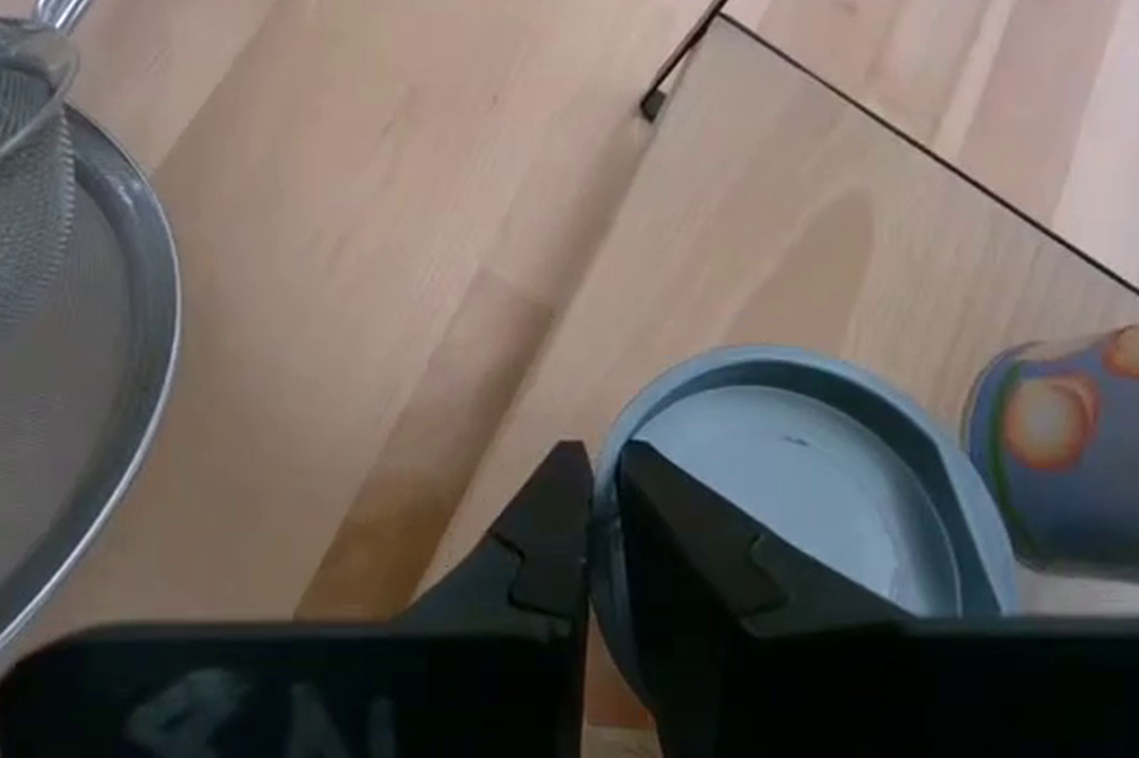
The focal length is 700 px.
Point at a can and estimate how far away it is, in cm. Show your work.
Position in the image: (1094, 419)
Edges: (1095, 336), (1095, 574)
Size in the image = 574 − 336 = 238 px
Real size ≈ 5.8 cm
Distance = focal length × real size ÷ size in the image = 700 × 5.8 ÷ 238 = 17.1 cm
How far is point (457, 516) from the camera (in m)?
0.160
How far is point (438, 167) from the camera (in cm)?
21.7
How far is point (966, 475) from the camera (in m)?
0.112
